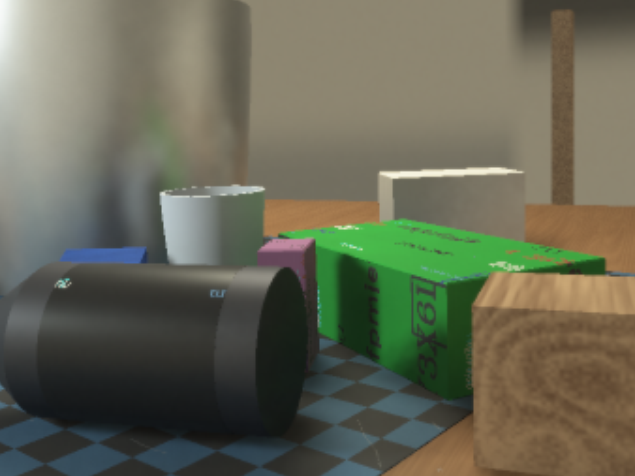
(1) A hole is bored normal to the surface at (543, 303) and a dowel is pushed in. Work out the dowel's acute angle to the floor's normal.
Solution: 2°
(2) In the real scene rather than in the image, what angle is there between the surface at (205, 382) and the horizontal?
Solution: 85°
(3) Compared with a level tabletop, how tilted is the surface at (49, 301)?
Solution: 47°
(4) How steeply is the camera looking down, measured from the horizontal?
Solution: 9°
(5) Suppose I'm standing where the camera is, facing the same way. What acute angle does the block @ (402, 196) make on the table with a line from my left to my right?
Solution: 7°
